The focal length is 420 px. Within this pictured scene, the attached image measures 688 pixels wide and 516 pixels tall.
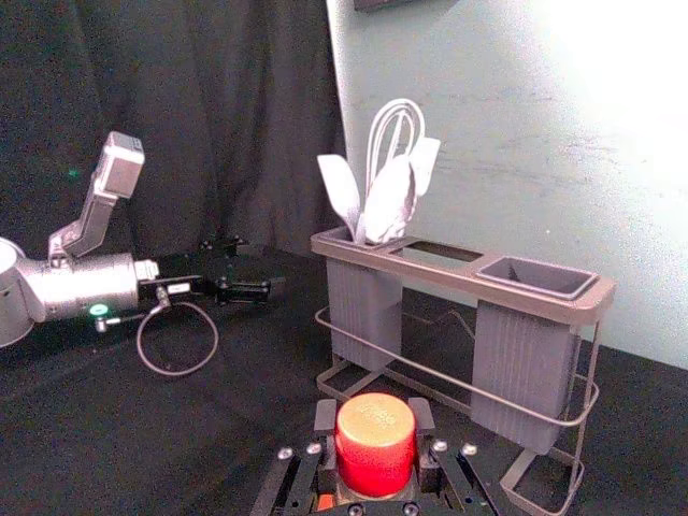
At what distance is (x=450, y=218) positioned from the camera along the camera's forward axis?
3.014ft

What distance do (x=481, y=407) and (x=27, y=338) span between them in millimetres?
574

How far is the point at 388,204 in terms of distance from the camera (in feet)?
1.072

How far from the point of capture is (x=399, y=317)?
0.393 meters

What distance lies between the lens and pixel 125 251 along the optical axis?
82.4cm

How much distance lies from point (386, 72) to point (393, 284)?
0.697m

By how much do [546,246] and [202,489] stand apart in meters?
0.711

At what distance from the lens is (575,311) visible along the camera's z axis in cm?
23.7

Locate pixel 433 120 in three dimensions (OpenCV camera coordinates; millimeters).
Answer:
(189, -287, 879)

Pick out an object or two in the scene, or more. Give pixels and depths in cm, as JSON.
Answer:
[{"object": "cap", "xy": [376, 442], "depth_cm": 13.2}]

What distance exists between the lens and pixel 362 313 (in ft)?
1.231

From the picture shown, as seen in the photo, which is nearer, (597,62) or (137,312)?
(137,312)

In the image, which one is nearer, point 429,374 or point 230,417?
point 230,417

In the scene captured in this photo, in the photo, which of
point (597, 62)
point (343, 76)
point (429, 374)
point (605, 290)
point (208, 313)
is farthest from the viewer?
point (343, 76)

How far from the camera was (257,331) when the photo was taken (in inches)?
21.50

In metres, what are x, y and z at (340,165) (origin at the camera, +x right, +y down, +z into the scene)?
(-0.003, -0.088, 0.397)

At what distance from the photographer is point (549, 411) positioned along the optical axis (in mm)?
274

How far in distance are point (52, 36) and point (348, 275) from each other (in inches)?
25.76
